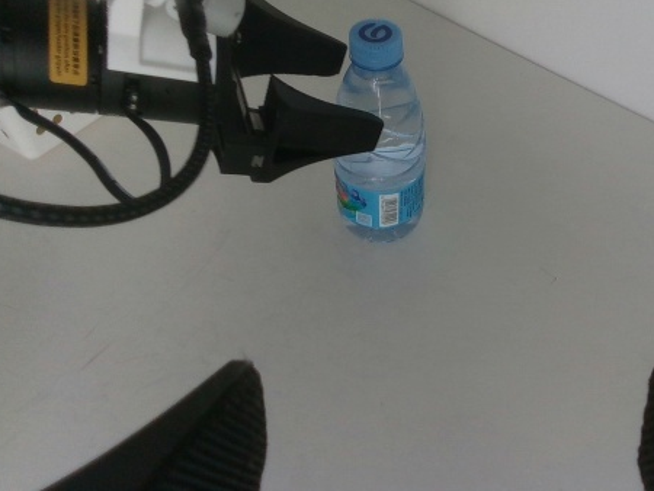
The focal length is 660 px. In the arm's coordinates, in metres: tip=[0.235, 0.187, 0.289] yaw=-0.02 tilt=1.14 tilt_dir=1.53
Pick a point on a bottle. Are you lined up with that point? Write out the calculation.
Bottle: at (384, 151)
Spot straight below the gripper: below the picture
Error right in the picture ≈ -0.025 m
Error up in the picture ≈ 0.267 m
Picture right, in the arm's axes = (cos(yaw), sin(yaw)) = (cos(-0.02), sin(-0.02)) = (1.000, -0.020)
Picture up, in the arm's axes = (-sin(yaw), cos(yaw)) = (0.020, 1.000)
Move = error right × picture right + error up × picture up = -0.025 × (1.000, -0.020) + 0.267 × (0.020, 1.000) = (-0.020, 0.268) m
Goal = tip + move = (0.235, 0.187) + (-0.020, 0.268) = (0.215, 0.455) m
Length of the move = √((-0.020)² + 0.268²) = 0.269 m
Lined up (within 0.02 m)? 0.269 ≥ 0.02, so no
